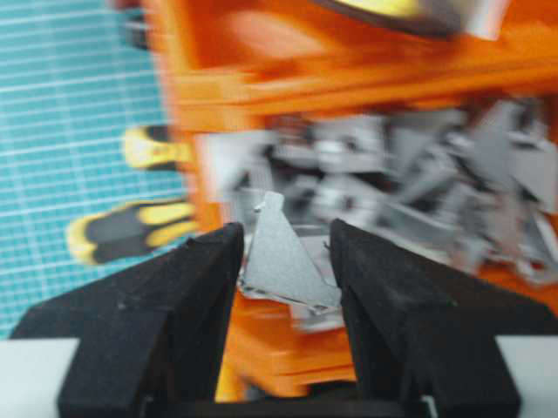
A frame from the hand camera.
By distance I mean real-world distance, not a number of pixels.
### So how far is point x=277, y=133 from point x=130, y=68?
269 millimetres.

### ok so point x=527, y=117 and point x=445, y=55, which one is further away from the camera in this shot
Point x=527, y=117.

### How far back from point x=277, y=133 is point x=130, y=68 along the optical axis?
228 millimetres.

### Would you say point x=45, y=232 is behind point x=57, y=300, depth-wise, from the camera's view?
Yes.

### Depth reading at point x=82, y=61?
440 millimetres.

